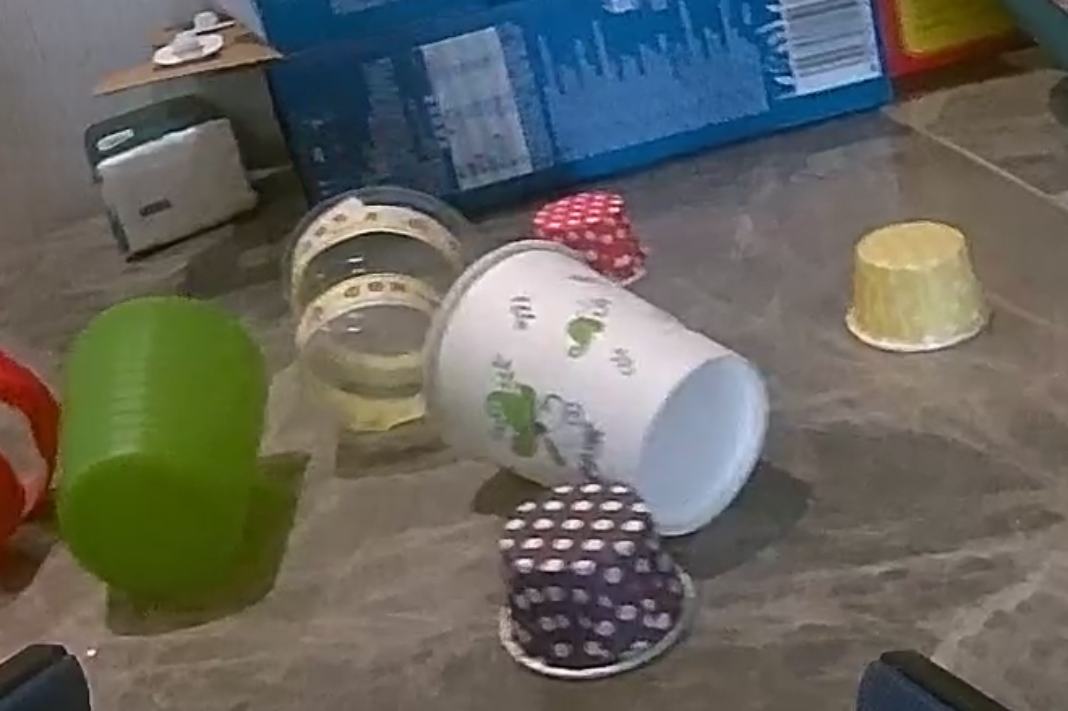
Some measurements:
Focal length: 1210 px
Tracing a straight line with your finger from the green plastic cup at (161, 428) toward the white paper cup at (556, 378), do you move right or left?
right
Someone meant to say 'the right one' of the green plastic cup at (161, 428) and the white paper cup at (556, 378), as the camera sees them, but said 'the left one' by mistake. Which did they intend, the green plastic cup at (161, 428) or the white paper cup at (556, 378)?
the white paper cup
